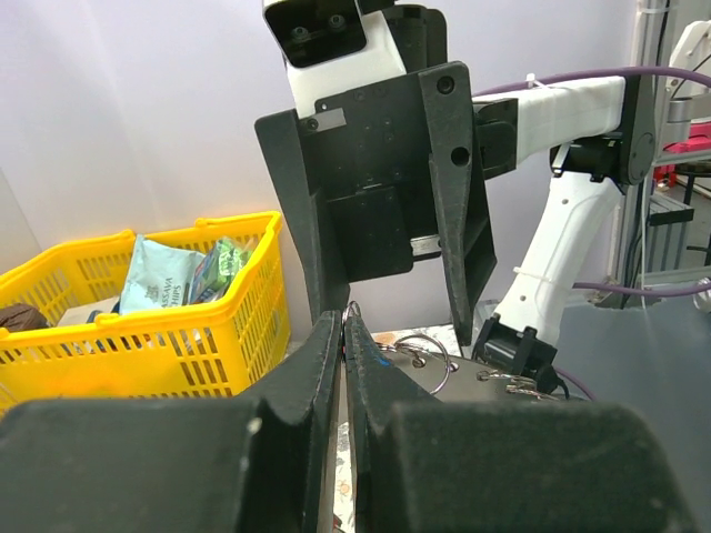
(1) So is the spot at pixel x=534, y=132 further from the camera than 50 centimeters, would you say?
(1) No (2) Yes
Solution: (1) No
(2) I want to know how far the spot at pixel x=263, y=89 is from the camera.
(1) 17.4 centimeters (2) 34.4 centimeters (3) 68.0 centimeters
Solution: (3) 68.0 centimeters
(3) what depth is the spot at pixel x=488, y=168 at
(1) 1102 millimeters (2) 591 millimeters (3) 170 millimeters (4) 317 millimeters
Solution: (4) 317 millimeters
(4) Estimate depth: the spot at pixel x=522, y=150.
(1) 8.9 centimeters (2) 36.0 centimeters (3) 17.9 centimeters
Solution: (2) 36.0 centimeters
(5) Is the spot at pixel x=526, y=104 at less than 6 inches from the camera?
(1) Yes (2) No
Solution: (2) No
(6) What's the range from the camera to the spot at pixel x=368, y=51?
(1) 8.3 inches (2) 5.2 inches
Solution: (1) 8.3 inches
